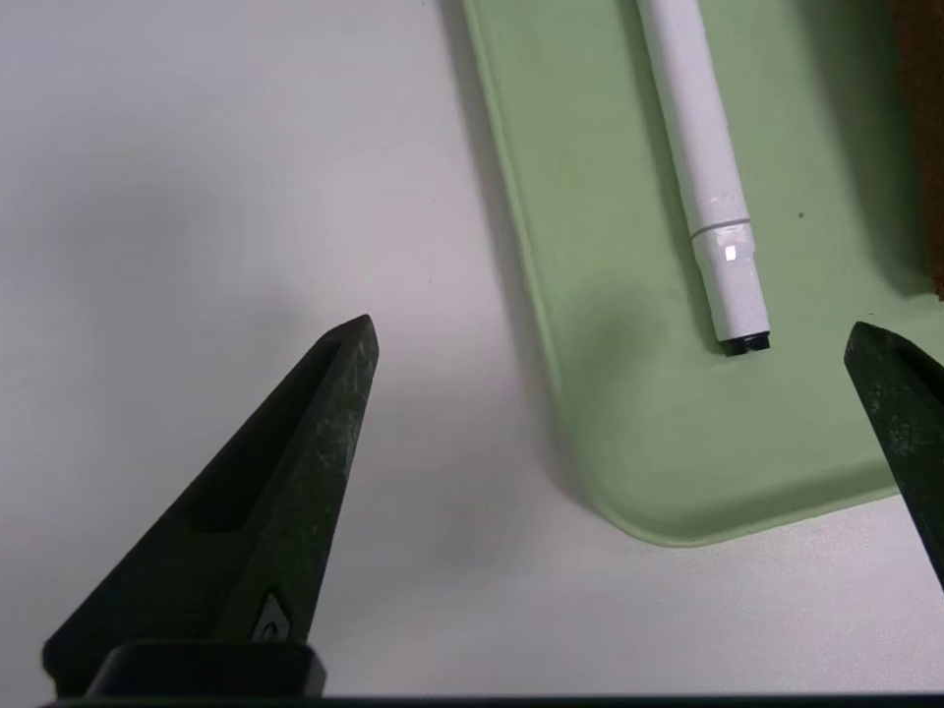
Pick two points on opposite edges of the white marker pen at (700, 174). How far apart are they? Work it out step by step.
Physical size ≈ 1.6 cm
Edge pixels: (678, 180), (736, 166)
Size in the image = √((736 - 678)² + (180 - 166)²) = 60 px
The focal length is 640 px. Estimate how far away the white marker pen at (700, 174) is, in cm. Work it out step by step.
Distance = focal length × physical size / size in the image = 640 × 1.6 / 60 = 17.1 cm
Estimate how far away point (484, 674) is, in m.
0.180
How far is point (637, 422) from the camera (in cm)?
18.5
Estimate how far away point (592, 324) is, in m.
0.185
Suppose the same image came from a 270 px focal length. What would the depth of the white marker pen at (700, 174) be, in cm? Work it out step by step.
Distance = focal length × physical size / size in the image = 270 × 1.6 / 60 = 7.2 cm
